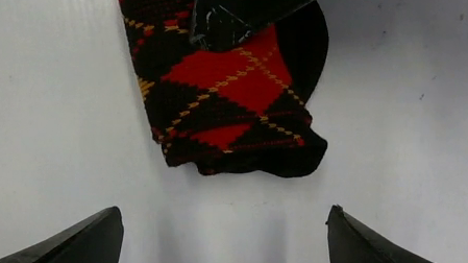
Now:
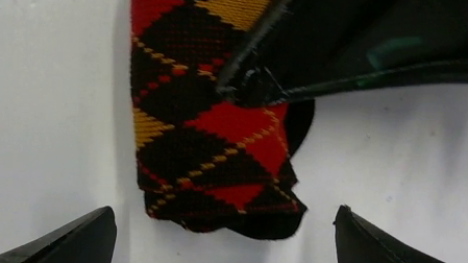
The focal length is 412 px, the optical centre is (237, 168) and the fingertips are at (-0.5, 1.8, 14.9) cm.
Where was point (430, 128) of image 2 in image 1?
[458, 12]
